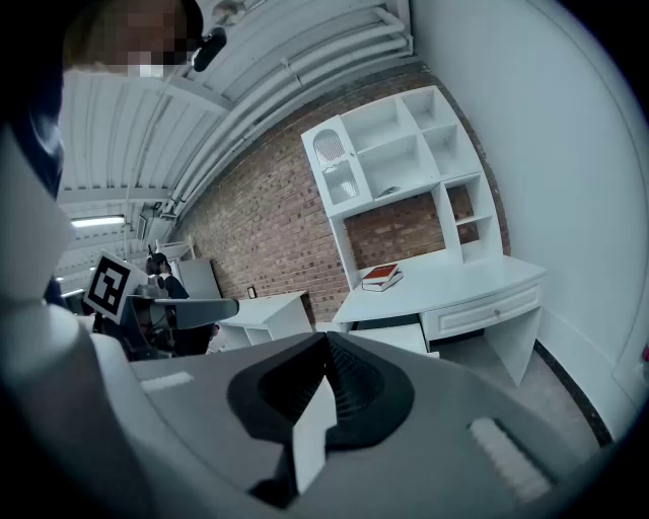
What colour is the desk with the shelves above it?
The desk is white.
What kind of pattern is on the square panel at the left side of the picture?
Black and white blocky marker
How far from the camera would you say the point at 394,337 is in m? Answer in JSON.
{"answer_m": 0.6}
what depth is the surface at 225,201 at
(in m) Answer in JSON.
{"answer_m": 1.7}
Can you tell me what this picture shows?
A wide-angle view from a gripper shows a desk with a hutch of shelves against a brick wall in a large indoor space, with people off to the left.
Which object has the greater depth, the surface at 261,221 or the surface at 311,219? Answer in JSON.
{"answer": "surface at 261,221"}
